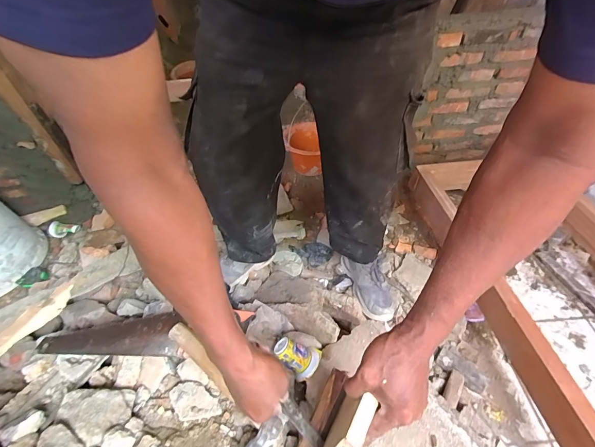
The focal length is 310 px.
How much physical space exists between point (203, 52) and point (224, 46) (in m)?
0.036

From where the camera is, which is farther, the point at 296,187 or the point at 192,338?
the point at 296,187

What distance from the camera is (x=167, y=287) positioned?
0.293 meters

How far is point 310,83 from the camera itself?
0.535m

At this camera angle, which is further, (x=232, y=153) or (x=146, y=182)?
(x=232, y=153)

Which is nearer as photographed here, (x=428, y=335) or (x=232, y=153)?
(x=428, y=335)

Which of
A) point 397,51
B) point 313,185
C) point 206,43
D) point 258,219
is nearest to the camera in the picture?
point 206,43

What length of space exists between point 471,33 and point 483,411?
1122 millimetres

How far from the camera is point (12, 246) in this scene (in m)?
1.011

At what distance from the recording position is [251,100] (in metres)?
0.535

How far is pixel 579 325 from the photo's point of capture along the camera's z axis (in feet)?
3.202

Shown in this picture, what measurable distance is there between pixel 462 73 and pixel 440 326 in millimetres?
1079

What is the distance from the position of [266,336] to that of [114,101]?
1.980ft

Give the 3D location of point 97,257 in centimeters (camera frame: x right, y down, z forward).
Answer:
(-62.2, 10.4, 93.7)

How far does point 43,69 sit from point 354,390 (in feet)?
1.335

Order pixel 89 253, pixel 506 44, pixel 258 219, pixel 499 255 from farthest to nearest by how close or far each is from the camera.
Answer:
pixel 506 44, pixel 89 253, pixel 258 219, pixel 499 255

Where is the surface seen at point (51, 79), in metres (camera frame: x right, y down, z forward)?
(-0.156, -0.091, 0.189)

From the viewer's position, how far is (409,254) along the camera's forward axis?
1109 millimetres

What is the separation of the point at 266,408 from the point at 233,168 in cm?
41.4

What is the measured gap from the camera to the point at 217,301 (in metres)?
0.323

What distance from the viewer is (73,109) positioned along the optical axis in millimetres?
203

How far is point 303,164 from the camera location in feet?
4.386

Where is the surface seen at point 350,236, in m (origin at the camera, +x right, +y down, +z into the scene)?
(0.150, 0.037, 0.890)
